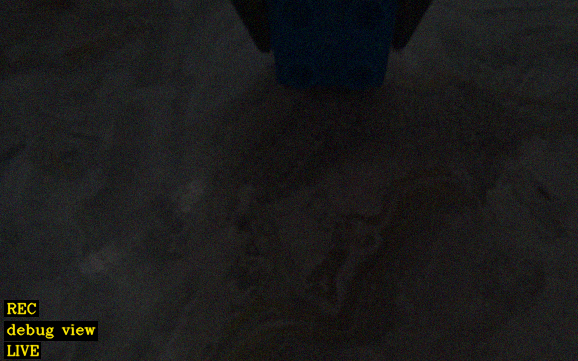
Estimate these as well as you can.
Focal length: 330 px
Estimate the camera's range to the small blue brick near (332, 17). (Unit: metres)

Approximately 0.082 metres.

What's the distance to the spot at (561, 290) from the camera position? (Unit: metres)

Approximately 0.072 metres.

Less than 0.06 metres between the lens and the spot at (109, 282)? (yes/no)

No.

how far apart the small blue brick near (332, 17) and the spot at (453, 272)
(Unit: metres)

Approximately 0.065 metres.

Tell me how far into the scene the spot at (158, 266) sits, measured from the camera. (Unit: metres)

Approximately 0.078 metres.

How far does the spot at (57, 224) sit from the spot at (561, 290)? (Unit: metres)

Approximately 0.123 metres.

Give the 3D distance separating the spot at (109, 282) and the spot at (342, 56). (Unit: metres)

Approximately 0.076 metres.

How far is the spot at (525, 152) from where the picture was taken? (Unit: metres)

Approximately 0.093 metres.

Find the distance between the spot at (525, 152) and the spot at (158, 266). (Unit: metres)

Approximately 0.106 metres.

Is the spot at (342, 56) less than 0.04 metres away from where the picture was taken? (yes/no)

No.

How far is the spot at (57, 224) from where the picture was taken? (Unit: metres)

Approximately 0.083 metres.

